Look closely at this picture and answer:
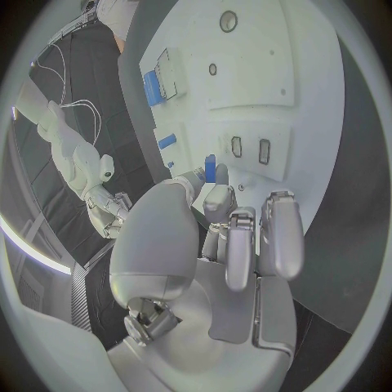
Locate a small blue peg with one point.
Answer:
(209, 167)

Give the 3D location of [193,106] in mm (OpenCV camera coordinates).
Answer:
(-6, -119, 157)

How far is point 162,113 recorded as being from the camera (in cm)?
23.3

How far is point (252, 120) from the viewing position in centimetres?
10.2

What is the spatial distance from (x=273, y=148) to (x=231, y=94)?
0.07m

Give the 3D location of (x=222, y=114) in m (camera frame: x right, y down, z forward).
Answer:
(0.033, -0.088, 0.129)

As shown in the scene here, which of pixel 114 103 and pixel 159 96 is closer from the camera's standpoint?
pixel 159 96

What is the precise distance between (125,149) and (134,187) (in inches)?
14.62

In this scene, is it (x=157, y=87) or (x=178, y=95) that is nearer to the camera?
(x=178, y=95)

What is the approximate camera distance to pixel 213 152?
0.573ft

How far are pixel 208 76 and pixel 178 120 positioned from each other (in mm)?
110

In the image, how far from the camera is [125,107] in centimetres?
73.6

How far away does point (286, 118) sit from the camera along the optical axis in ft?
0.25

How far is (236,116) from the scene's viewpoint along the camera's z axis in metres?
0.12

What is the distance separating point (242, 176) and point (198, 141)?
3.77 inches

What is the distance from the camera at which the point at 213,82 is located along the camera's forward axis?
107 millimetres

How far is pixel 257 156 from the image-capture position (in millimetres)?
115
